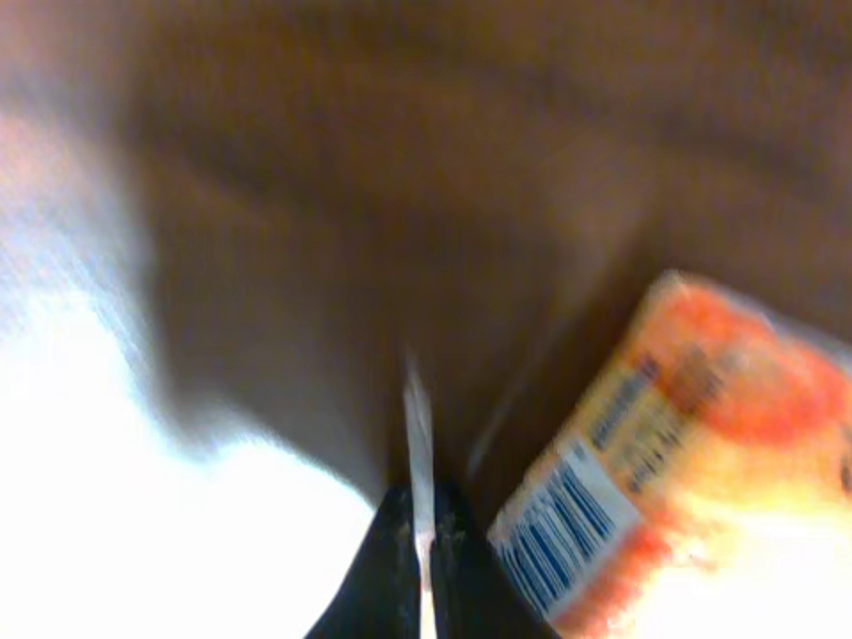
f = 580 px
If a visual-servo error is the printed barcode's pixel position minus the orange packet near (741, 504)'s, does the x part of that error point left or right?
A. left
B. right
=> A.
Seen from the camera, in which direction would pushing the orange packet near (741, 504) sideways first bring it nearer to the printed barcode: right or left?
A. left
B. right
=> A.
